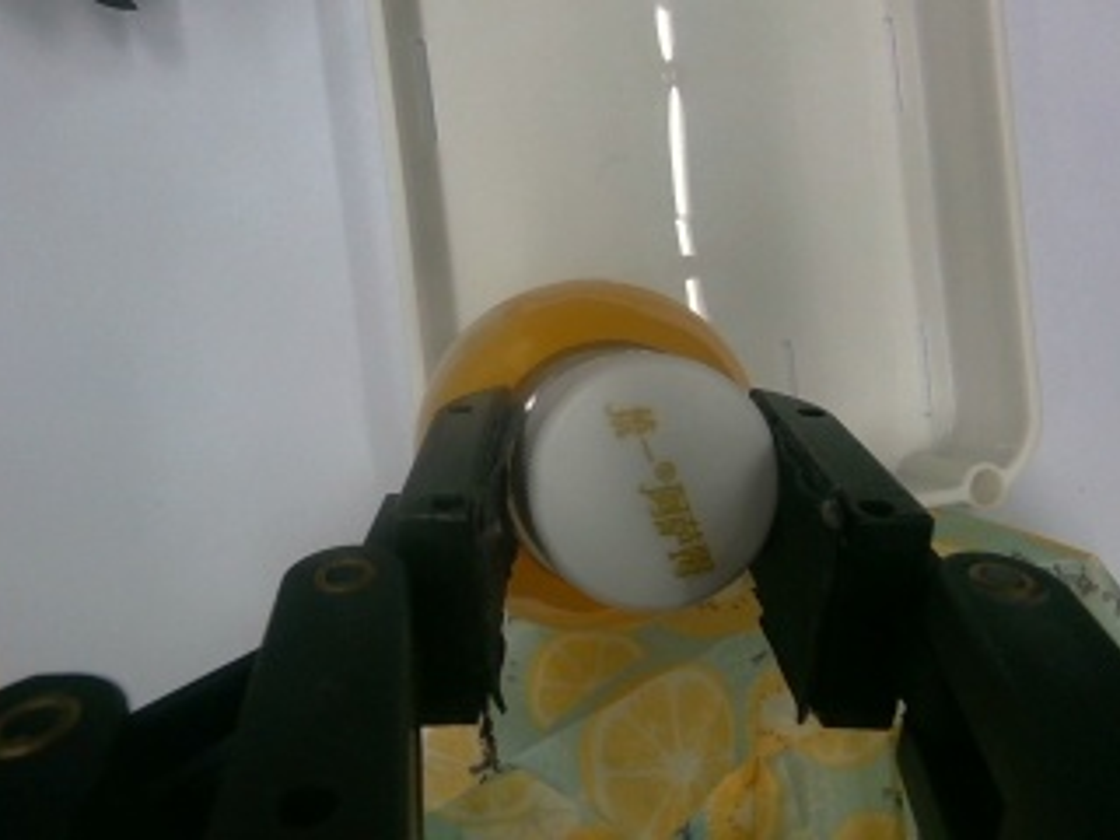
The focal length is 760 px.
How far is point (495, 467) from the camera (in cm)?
8.8
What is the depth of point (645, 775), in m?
0.185
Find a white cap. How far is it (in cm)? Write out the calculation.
Location: (642, 463)
Endpoints: (512, 479), (775, 479)
Size in the image = 775 − 512 = 263 px
Real size ≈ 3.2 cm
Depth = focal length × real size / size in the image = 760 × 3.2 / 263 = 9.2 cm
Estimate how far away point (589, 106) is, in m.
0.265
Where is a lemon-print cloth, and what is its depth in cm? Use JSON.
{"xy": [652, 740], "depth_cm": 18.8}
